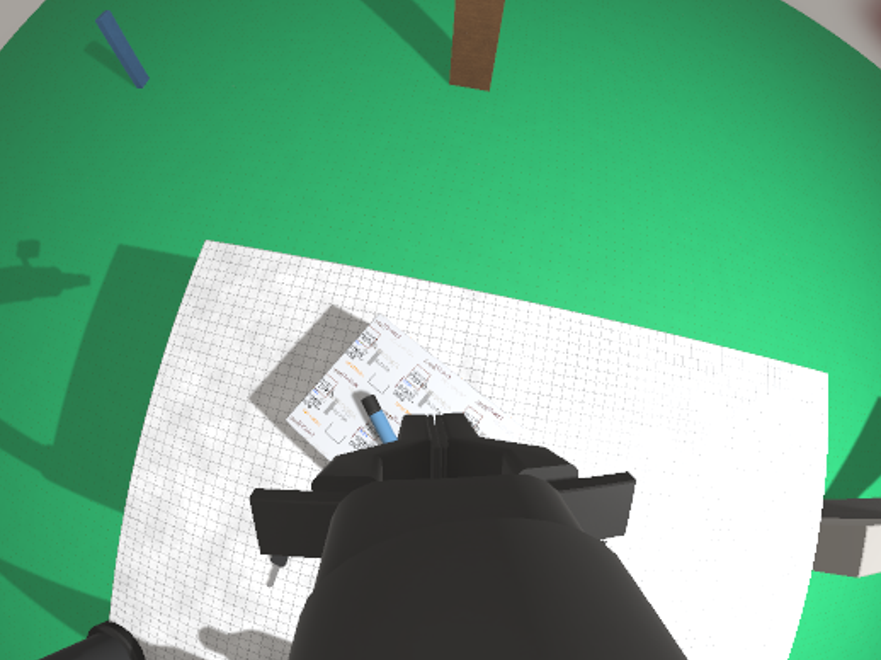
Q: lateral offset of the box located at <395, 390> from the end effector's fingertips. I need it in cm. Count right as positive.
Answer:
-1.8
What's the vertical misalignment between the gripper heading and the key located at <276, 567>, seen in the wrist cam, in cm? Use signs: + is down.
Answer:
+26.8
Along the approach direction, how far must the gripper still advance to reach the key located at <276, 567>, in cm?
Answer:
23.5
Tell me how far the end effector's fingertips are from the spot at pixel <235, 526>. I need it in cm.
Answer:
40.1
Looking at this photo, what's the depth of the box located at <395, 390>, in cm?
Answer:
41.9
How far left or right, up or down, and forward or back must the fingertips move to reach the spot at pixel <562, 436>, in cm? Positive means right and down and forward.
Answer:
[+16.9, +13.1, +29.3]
fingers to the battery located at <378, 419> how far
I need it in cm.
Answer:
25.1
